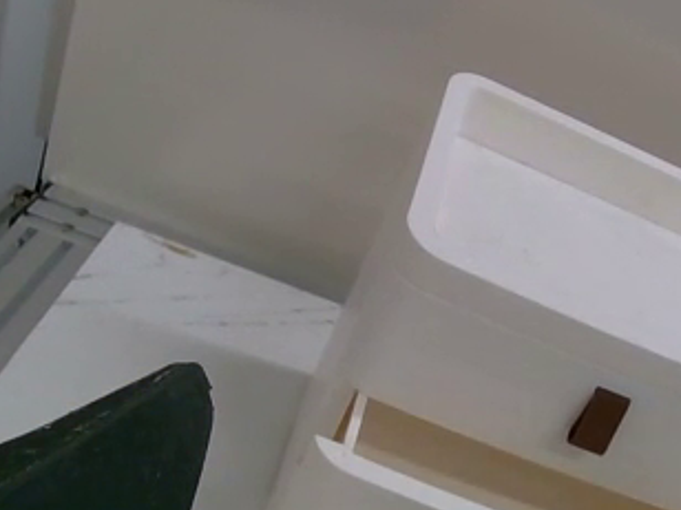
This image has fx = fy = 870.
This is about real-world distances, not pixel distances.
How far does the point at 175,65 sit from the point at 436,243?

Looks like 39.4 centimetres.

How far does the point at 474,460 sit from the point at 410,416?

Looks like 4.6 centimetres.

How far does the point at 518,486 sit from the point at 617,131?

Looks like 34.4 centimetres.

